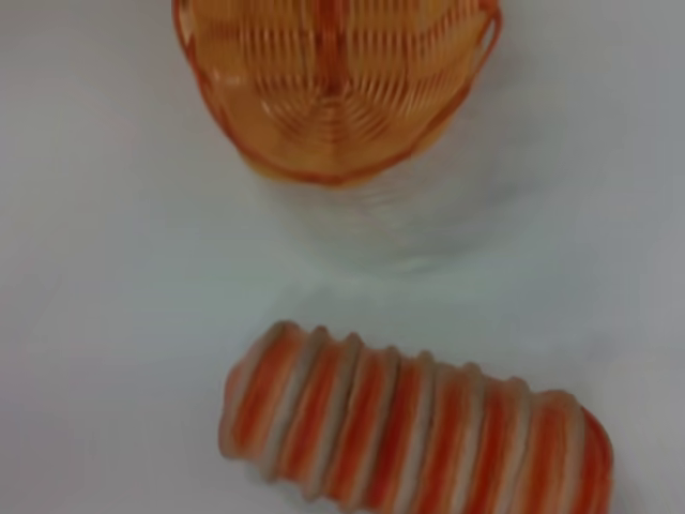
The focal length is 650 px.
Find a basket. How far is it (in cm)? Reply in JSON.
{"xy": [326, 91], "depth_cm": 28.6}
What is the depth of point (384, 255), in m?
0.280
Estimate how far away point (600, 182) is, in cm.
29.4
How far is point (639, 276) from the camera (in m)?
0.282
